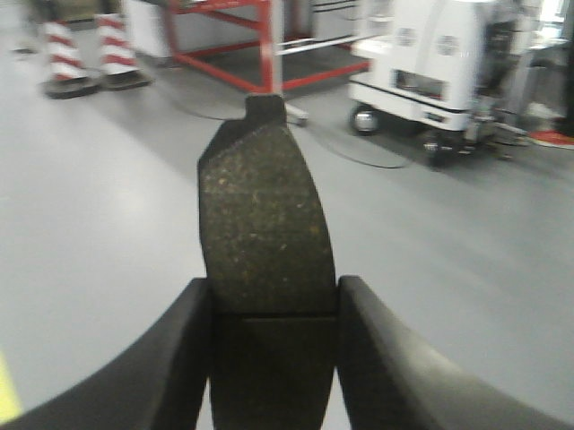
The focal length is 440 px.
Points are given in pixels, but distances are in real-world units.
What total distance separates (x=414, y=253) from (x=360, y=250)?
208 mm

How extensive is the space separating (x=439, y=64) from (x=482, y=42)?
0.194 meters

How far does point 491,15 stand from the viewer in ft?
6.310

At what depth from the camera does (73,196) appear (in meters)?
2.038

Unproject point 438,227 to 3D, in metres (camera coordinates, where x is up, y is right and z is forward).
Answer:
(-0.134, 0.674, 1.851)

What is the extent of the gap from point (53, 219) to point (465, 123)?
1943 millimetres

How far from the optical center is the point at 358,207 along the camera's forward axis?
198.9cm

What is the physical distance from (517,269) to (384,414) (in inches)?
70.24

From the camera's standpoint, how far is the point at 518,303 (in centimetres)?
148.3

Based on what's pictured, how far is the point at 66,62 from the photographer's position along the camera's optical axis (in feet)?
10.225

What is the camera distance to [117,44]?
326.4 cm

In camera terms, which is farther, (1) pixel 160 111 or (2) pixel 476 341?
(1) pixel 160 111

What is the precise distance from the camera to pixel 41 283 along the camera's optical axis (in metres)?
1.547

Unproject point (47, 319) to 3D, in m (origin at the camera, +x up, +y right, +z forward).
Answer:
(-0.390, -0.720, 1.408)

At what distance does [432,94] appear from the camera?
7.092 feet

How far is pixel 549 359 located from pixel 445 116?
3.981ft

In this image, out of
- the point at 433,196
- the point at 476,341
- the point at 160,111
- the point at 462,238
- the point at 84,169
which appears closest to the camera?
the point at 476,341

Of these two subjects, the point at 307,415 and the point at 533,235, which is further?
the point at 533,235

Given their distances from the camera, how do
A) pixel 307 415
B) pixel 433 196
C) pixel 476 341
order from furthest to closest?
pixel 433 196
pixel 476 341
pixel 307 415

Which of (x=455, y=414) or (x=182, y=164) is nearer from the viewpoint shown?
(x=455, y=414)

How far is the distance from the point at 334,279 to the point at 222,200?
36mm

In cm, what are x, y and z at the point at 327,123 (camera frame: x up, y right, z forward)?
(46.0, 32.5, 279.0)

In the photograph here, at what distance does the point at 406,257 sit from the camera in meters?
1.689
